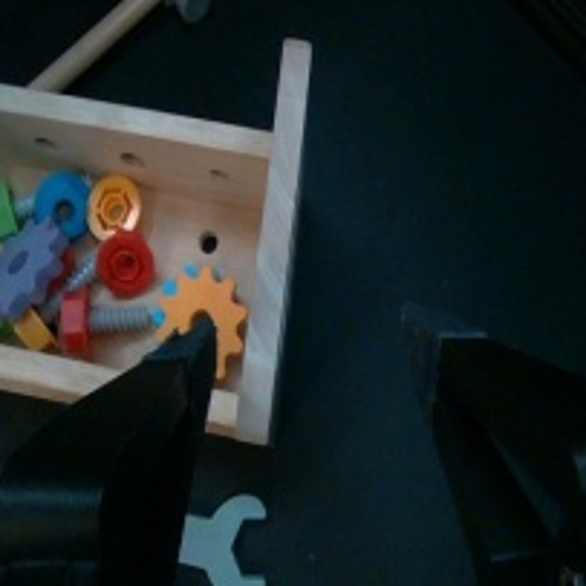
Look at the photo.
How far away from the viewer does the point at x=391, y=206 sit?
31.2 cm.
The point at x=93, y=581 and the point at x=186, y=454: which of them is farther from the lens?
The point at x=186, y=454.
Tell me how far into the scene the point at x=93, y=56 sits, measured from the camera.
30.9 cm.
